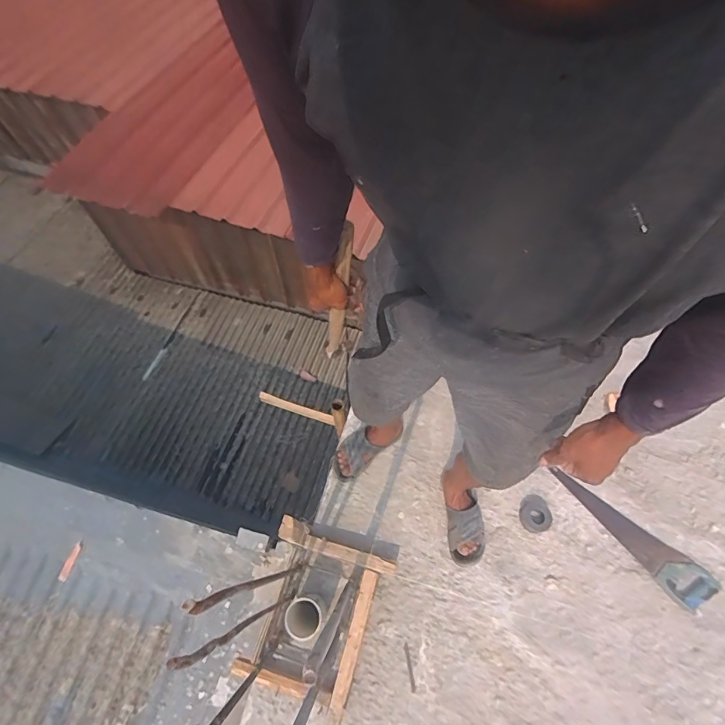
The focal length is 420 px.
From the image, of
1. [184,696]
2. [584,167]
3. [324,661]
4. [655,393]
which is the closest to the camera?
[584,167]

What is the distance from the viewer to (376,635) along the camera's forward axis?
49.14 inches

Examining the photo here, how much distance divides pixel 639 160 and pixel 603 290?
0.323ft

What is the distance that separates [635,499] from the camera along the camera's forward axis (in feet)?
4.769

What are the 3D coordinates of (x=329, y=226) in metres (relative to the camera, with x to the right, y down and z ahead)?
(-0.047, -0.194, 0.602)

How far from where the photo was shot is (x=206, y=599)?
1508 millimetres

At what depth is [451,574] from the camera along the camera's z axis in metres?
1.304

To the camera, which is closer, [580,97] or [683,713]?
[580,97]

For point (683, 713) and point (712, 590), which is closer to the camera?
point (683, 713)

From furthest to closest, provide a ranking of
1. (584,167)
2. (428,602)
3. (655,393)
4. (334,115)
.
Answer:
(428,602)
(655,393)
(334,115)
(584,167)

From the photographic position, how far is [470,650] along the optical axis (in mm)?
1207

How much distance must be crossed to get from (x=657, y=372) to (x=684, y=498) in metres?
1.352

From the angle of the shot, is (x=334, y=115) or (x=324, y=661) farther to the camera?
(x=324, y=661)

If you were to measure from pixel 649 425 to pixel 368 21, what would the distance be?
48.7cm

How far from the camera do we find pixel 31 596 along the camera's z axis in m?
1.669

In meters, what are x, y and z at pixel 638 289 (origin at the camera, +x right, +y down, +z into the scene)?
(0.161, -0.043, 0.247)

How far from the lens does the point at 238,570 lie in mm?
1526

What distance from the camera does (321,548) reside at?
1.243 m

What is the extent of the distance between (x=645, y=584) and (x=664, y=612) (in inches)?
3.23

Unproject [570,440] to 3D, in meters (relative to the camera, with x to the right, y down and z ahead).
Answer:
(0.287, 0.108, 0.585)

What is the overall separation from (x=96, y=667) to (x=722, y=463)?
95.75 inches

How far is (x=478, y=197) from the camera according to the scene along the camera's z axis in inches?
9.71

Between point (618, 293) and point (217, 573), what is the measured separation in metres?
1.645
